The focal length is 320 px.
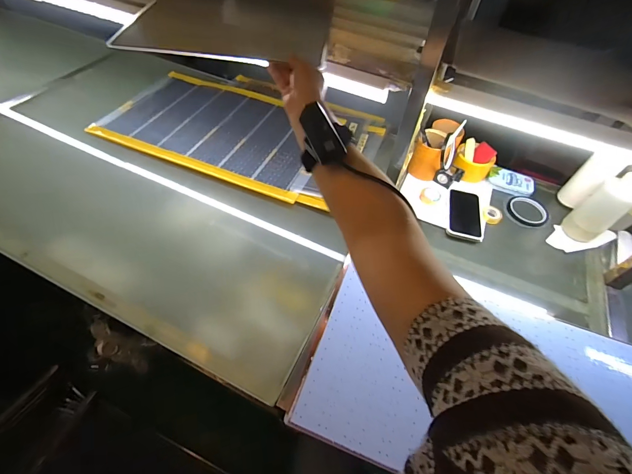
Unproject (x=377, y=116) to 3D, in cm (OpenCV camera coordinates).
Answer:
(18.9, -36.8, 97.6)

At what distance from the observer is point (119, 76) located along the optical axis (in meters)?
1.09

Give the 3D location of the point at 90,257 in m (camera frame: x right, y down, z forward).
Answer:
(-0.479, 0.045, 0.679)

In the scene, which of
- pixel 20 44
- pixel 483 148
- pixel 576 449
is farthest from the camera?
pixel 20 44

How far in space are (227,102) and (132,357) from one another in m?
0.74

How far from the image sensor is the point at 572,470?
0.529 ft

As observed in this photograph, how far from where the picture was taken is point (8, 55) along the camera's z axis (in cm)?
139.0

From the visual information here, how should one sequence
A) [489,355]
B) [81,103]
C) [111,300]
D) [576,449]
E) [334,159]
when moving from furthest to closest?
[81,103] > [111,300] > [334,159] > [489,355] > [576,449]

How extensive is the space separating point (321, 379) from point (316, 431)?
0.240 ft

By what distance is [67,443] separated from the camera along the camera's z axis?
914 mm

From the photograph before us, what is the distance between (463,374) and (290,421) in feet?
1.14

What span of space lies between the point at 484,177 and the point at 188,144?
2.555 feet

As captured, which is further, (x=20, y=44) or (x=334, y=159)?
(x=20, y=44)

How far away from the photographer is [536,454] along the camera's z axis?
0.17 metres

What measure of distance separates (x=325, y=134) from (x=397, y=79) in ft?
0.86

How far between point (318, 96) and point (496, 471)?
17.60 inches

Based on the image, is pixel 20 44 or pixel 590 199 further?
pixel 20 44

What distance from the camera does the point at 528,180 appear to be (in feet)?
2.71

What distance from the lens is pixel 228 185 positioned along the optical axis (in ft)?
2.60

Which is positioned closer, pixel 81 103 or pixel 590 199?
pixel 590 199

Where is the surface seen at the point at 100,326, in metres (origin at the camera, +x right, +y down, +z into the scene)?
(-0.404, 0.167, 0.600)

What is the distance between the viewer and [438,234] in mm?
738

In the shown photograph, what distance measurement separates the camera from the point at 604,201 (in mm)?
656
